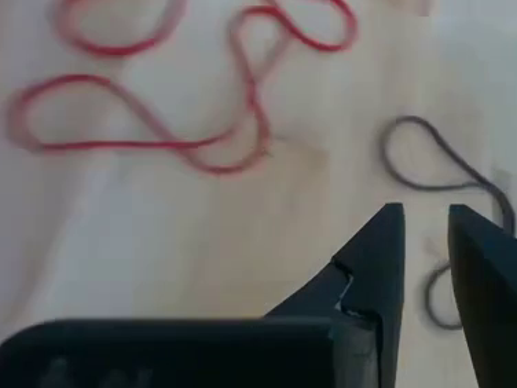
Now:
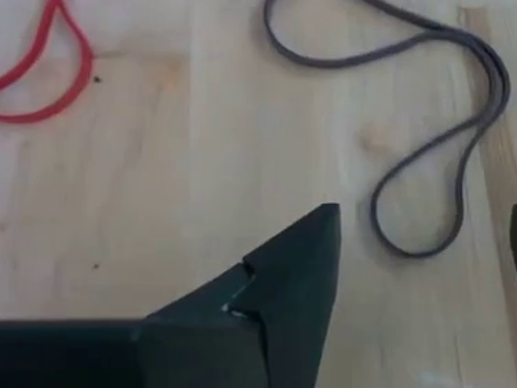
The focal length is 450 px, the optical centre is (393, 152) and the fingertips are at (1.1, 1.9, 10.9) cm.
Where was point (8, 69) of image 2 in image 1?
[217, 133]
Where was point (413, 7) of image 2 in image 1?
[470, 162]
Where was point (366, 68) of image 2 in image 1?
[436, 194]
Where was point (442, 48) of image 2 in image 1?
[482, 194]
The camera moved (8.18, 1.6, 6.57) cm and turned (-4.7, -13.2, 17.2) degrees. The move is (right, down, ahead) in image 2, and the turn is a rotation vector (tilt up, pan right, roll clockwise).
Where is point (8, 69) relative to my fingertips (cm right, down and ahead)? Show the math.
In image 1: (217, 133)
Lens distortion: small
Corrected for the turn = (217, 133) rotated by (4.7, 13.2, -17.2) degrees = (324, 134)
Disparity in x = 324 - 8 = 316 px
Pixels from centre = 324 - 393 = -69 px
Depth = (focal length * move right - pixels from centre * move ahead) / disparity = (450 * 8.18 - (-69) * 6.57) / 316 = (3681 - (-453.33)) / 316 = 4134.33 / 316 = 13.1 cm
Right of the camera: about -11.4 cm
Down from the camera: about -2.4 cm
Offset = (right, down, depth) - fingertips = (-11.4, -2.4, 13.1) - (1.1, 1.9, 10.9) = (-12.5, -4.3, 2.2) cm
If I closed now, would that point be between the fingertips? no
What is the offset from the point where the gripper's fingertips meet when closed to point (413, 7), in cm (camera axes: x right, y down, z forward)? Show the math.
In image 1: (470, 162)
Lens distortion: small
Corrected for the turn = (470, 162) rotated by (4.7, 13.2, -17.2) degrees = (576, 84)
Disparity in x = 576 - 413 = 163 px
Pixels from centre = 576 - 393 = 183 px
Depth = (focal length * move right - pixels from centre * move ahead) / disparity = (450 * 8.18 - 183 * 6.57) / 163 = (3681 - 1202.31) / 163 = 2478.69 / 163 = 15.2 cm
Right of the camera = (x - centre x) * depth / focal length = (413 - 393) * 15.2 / 450 = 0.7 cm
Down from the camera = (y - centre y) * depth / focal length = (7 - 152) * 15.2 / 450 = -4.9 cm
Offset = (right, down, depth) - fingertips = (0.7, -4.9, 15.2) - (1.1, 1.9, 10.9) = (-0.4, -6.8, 4.3) cm
If I closed now, would that point be between the fingertips? no
